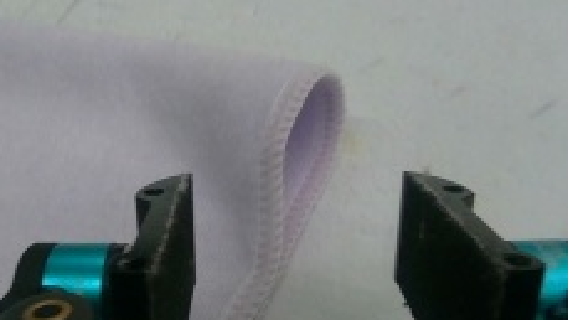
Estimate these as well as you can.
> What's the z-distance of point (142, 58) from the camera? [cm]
15.3 cm.
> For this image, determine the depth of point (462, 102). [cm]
16.1 cm.
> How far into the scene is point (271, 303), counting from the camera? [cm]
12.6 cm.
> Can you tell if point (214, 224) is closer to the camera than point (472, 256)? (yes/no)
No.
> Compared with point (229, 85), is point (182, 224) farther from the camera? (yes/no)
No.
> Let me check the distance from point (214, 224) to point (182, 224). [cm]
4.2 cm.
